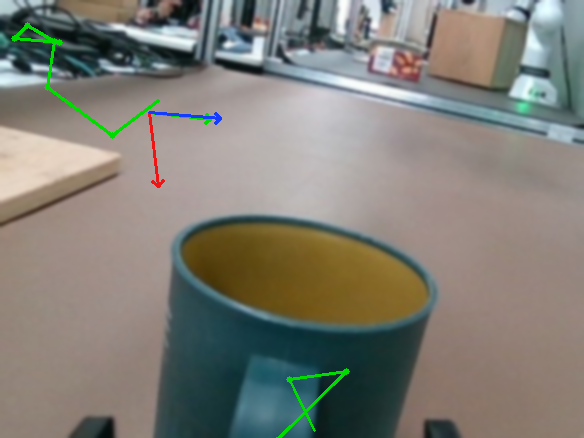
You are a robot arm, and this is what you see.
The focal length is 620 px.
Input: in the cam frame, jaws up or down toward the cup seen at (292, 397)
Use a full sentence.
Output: For pointing at the cup seen at (292, 397), the required shift in the wrist image is up.
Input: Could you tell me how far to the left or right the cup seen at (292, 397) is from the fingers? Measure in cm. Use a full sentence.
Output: The horizontal offset in the image from the tool tip to the cup seen at (292, 397) is 0.6 cm to the right.
